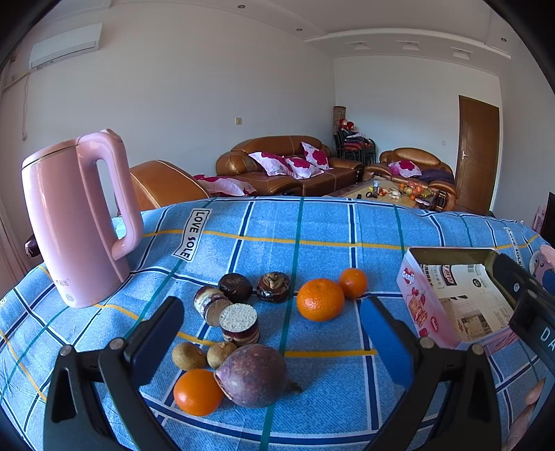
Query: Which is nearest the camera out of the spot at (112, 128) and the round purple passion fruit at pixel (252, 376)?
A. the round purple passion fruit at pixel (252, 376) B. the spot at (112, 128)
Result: A
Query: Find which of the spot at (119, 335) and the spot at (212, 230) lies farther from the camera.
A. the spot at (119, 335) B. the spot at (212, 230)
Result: B
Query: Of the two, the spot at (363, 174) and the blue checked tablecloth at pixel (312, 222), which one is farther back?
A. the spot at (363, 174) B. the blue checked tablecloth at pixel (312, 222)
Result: A
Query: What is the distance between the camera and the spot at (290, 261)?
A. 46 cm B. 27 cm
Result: B
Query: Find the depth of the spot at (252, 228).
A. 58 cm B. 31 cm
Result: B
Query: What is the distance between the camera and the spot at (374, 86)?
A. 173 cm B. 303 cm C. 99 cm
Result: B
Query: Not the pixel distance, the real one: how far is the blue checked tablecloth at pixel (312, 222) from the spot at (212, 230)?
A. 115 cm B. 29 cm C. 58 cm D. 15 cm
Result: D
